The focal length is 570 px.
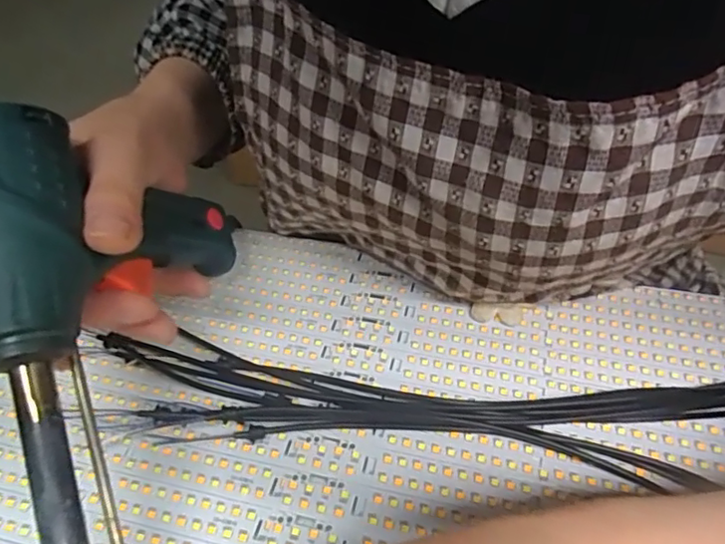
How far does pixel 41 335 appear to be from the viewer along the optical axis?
0.18 meters

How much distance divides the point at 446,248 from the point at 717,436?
14.8 centimetres

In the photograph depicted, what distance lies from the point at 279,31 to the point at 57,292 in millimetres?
132

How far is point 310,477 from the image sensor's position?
0.812 feet

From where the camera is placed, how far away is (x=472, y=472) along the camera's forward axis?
245 millimetres

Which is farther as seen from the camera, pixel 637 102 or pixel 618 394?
pixel 618 394

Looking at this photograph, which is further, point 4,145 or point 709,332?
point 709,332

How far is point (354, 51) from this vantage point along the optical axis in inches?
8.25

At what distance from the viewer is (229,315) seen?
312 millimetres

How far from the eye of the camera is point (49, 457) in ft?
0.59

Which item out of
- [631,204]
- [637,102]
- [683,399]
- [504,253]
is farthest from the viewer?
[683,399]

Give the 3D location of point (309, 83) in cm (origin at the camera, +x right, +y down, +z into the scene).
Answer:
(-2.2, -7.7, 23.3)

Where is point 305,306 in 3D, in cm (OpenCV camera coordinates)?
(-3.1, 1.9, 31.4)

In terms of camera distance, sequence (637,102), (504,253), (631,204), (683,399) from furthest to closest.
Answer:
(683,399) → (504,253) → (631,204) → (637,102)

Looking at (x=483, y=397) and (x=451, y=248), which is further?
(x=483, y=397)

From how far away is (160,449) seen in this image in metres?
0.26

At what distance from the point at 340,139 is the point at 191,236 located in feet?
0.32

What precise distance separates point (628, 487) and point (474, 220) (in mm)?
131

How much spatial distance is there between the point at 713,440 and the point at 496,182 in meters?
0.16

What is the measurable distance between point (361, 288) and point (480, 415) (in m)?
0.10

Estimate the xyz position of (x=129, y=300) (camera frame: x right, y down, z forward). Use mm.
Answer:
(-94, 11, 232)

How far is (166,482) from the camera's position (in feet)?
0.82

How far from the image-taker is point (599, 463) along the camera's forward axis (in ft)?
0.80
